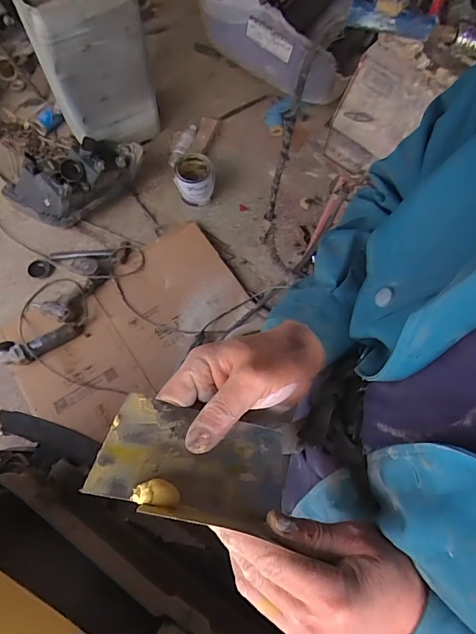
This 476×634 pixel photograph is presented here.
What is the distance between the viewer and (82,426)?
1.530m

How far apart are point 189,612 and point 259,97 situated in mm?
2099

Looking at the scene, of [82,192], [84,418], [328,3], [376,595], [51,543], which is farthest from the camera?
[328,3]

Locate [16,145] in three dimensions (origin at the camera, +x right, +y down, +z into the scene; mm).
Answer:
(-964, -742, 1969)

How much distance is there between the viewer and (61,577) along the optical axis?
598 millimetres

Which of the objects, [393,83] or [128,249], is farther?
[128,249]

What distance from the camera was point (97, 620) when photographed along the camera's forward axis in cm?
56.3

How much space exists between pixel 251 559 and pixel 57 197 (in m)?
1.687

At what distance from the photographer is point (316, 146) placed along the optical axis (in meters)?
1.979

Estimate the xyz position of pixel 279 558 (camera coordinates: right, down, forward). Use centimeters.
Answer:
(2.8, 15.8, 26.6)

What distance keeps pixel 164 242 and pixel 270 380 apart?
1.507m

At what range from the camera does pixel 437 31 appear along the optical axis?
0.885 meters

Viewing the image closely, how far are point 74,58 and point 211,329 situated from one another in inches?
40.60

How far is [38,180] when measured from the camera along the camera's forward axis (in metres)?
1.657

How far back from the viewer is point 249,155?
202.0 centimetres

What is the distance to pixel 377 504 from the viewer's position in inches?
13.84

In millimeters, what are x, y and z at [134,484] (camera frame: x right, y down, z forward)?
(-67, 112, 277)

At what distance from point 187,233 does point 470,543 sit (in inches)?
64.27

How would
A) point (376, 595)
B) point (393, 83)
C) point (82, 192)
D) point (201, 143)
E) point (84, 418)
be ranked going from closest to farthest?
point (376, 595)
point (393, 83)
point (84, 418)
point (82, 192)
point (201, 143)

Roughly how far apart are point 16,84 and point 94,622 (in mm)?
2253

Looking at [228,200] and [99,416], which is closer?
[99,416]

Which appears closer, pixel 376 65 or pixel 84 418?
pixel 376 65

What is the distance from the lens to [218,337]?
1.582 metres
